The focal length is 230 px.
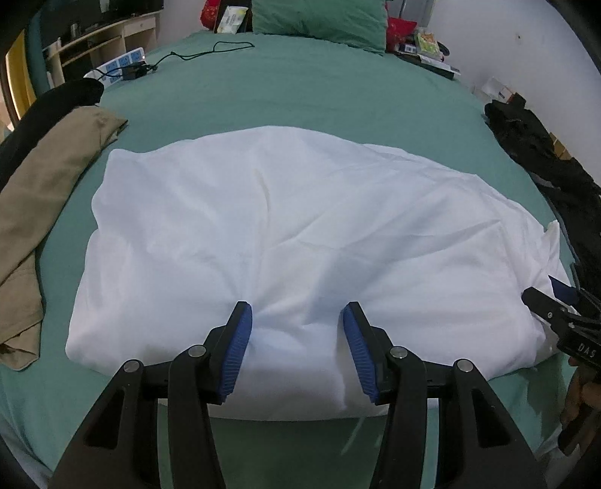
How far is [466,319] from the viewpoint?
0.120 m

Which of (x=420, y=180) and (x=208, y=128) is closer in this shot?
(x=420, y=180)

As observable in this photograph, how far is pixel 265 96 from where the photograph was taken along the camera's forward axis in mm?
280

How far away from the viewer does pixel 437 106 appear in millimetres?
404

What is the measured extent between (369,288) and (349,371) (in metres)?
0.047

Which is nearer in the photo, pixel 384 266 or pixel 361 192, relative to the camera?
pixel 384 266

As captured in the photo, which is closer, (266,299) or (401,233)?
(266,299)

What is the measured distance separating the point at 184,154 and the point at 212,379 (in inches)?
6.83

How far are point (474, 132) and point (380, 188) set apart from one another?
444 millimetres

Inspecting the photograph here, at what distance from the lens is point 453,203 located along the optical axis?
165mm

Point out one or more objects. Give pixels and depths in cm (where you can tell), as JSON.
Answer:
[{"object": "tan garment", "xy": [39, 196]}, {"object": "power strip", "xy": [119, 67]}, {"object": "green bed sheet", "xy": [300, 86], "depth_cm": 31.7}, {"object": "large garment", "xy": [293, 234], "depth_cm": 14.1}, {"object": "black cable", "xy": [202, 51]}, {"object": "black garment", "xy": [43, 112]}]

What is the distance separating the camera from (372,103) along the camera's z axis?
1.035ft

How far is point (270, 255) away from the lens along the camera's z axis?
0.132 meters

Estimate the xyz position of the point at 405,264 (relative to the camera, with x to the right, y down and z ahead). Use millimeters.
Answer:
(66, 13, 137)

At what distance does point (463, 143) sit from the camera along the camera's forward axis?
0.310 metres

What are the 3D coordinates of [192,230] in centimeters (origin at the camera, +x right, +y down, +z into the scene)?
(-6.8, -0.9, 13.5)

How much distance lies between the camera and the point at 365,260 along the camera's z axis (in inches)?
5.31
